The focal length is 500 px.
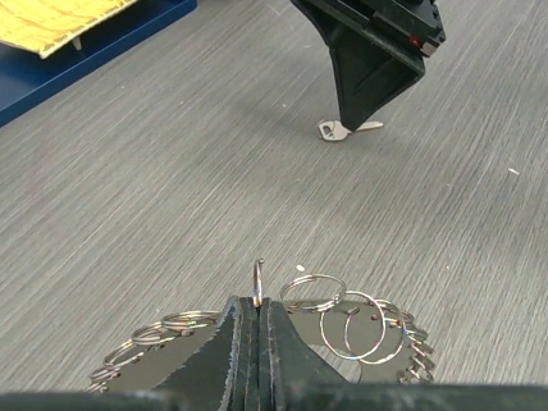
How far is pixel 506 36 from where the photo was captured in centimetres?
50.9

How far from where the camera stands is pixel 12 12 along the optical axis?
52.9 centimetres

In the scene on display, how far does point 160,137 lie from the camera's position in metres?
0.42

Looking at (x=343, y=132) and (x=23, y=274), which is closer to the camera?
(x=23, y=274)

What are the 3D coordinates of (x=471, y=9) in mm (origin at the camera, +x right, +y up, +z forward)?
(208, 205, 545)

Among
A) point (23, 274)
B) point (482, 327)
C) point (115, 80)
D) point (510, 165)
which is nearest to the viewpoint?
point (482, 327)

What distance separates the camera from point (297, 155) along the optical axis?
0.40m

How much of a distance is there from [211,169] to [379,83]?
140 mm

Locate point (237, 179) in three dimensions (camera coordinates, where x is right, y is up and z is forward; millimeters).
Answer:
(-28, 19, 388)

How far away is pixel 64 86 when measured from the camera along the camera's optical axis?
0.47 m

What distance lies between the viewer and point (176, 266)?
13.17 inches

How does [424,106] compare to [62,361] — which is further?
[424,106]

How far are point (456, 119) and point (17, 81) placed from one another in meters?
0.40

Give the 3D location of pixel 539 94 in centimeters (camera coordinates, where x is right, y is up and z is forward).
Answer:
(23.2, 9.7, 44.7)

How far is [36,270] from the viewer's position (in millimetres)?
336

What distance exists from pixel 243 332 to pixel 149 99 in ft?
1.26

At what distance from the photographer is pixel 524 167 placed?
0.39m

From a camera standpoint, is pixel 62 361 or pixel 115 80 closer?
pixel 62 361

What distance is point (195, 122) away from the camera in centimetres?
43.6

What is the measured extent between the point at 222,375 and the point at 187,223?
279 millimetres

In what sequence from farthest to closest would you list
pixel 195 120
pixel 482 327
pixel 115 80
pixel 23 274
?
pixel 115 80
pixel 195 120
pixel 23 274
pixel 482 327

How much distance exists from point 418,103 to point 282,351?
384 millimetres

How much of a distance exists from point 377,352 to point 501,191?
16.7cm
